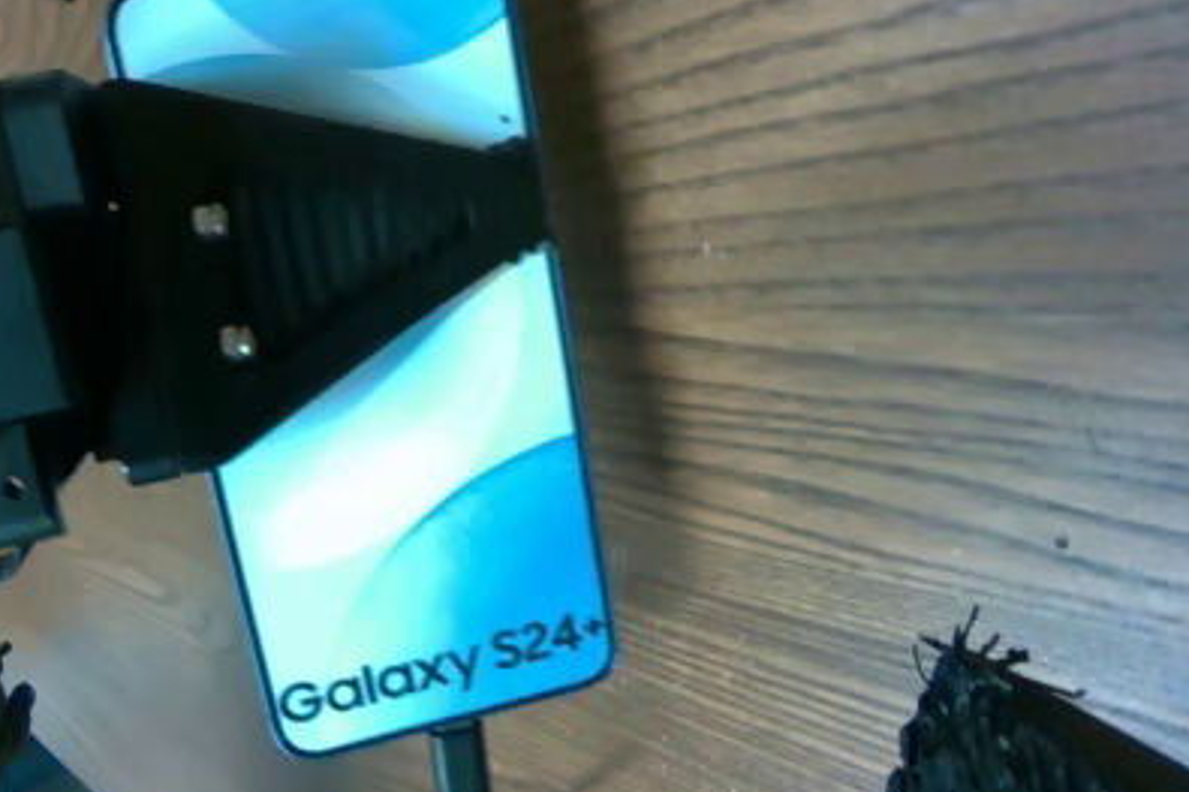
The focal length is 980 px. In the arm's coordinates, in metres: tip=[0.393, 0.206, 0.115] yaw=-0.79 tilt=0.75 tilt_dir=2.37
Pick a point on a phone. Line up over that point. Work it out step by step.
Phone: pixel (404, 498)
Spot straight below the gripper: (933, 320)
Error right in the picture ~ -0.071 m
Error up in the picture ~ -0.039 m
Picture right, in the arm's axes = (cos(yaw), sin(yaw)) = (cos(-0.79), sin(-0.79)) = (0.704, -0.710)
Picture up, in the arm's axes = (-sin(yaw), cos(yaw)) = (0.710, 0.704)
Move = error right * picture right + error up * picture up = -0.071 * (0.704, -0.710) + (-0.039) * (0.710, 0.704) = (-0.078, 0.023) m
New position = tip + move = (0.393, 0.206) + (-0.078, 0.023) = (0.315, 0.229) m
Length of the move = sqrt((-0.078)**2 + 0.023**2) = 0.081 m
Lined up already (within 0.02 m)? 0.081 >= 0.02, so no
